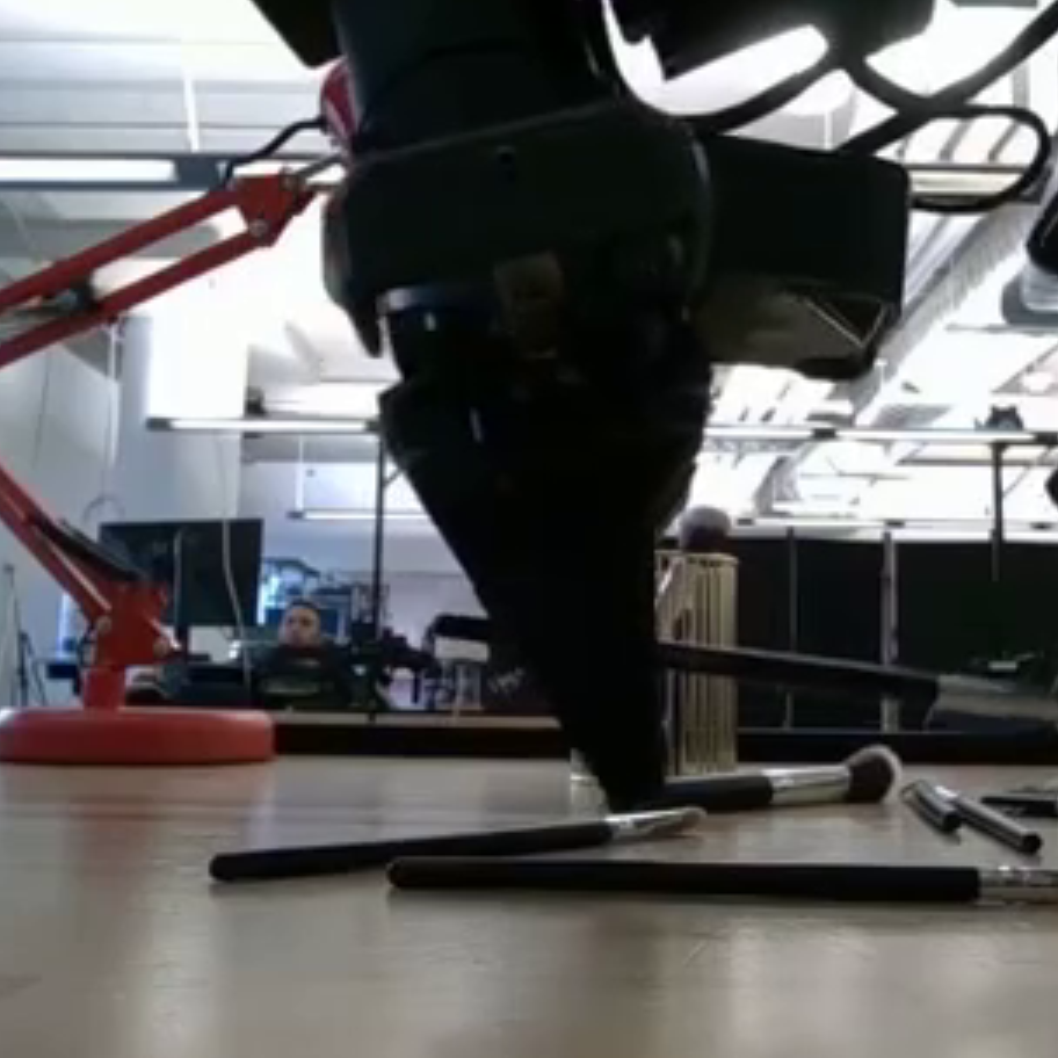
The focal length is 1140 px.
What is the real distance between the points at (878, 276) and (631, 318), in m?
0.053
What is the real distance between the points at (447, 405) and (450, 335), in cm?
6.0
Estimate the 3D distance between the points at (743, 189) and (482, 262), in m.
0.096
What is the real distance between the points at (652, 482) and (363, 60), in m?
0.117
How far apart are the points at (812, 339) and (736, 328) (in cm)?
1.8
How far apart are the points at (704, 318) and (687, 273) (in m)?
0.075
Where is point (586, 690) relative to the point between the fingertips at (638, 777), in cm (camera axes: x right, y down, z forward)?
-1.1, -1.9, -0.7
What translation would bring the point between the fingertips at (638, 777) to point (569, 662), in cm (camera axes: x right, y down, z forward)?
-1.4, -2.4, -0.7
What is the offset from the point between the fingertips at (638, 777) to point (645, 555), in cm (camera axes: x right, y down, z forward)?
0.1, -4.6, -1.0
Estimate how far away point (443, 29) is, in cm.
23.8
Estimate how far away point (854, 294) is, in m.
0.238
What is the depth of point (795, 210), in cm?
23.2
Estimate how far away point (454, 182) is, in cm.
16.0
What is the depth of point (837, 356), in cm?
27.1
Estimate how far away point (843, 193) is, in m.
0.232
